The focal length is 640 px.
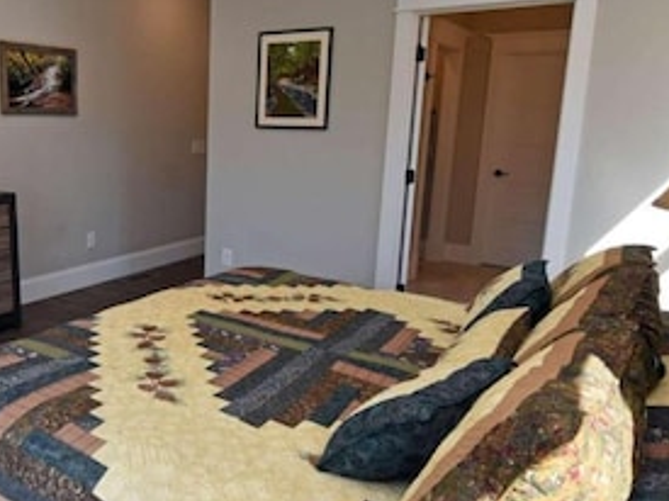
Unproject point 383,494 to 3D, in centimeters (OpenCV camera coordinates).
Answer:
(8, 50, 137)

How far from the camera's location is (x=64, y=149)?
15.0 feet

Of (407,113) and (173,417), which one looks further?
(407,113)

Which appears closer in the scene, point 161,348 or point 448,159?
point 161,348

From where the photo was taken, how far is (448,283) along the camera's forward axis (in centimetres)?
579

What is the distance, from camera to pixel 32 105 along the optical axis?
423 cm

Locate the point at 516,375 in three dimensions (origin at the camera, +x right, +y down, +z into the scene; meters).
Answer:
(0.33, 0.24, 1.36)

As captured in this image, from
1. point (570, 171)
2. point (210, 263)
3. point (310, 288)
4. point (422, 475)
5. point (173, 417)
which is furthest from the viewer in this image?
point (210, 263)

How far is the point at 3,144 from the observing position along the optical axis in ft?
13.4

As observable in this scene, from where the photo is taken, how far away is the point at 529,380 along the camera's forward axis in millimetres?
1281

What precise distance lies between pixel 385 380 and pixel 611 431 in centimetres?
85

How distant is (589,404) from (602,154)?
2777 mm

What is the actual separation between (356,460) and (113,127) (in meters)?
4.32

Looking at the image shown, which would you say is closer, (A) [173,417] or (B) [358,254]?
(A) [173,417]

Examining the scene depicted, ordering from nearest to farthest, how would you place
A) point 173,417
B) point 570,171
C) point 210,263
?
point 173,417
point 570,171
point 210,263

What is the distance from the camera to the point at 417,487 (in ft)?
3.92

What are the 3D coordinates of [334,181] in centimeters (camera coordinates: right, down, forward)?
(-4, -44, 420)

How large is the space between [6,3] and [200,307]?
296 centimetres

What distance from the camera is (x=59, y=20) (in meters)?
4.36

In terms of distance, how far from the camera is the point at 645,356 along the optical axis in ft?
5.72

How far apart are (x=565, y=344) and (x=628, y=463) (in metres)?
0.28

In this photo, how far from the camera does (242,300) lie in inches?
101

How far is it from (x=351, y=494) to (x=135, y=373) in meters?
0.74
